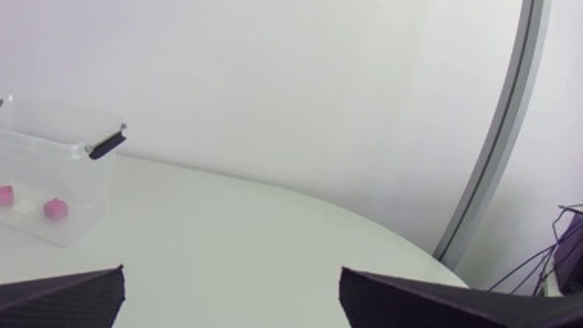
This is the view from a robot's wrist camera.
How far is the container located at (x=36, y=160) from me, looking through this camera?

It's 366 mm away.

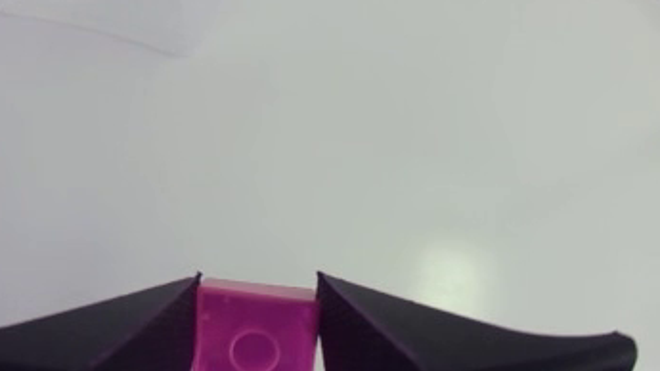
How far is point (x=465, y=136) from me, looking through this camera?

It's 347 mm away.

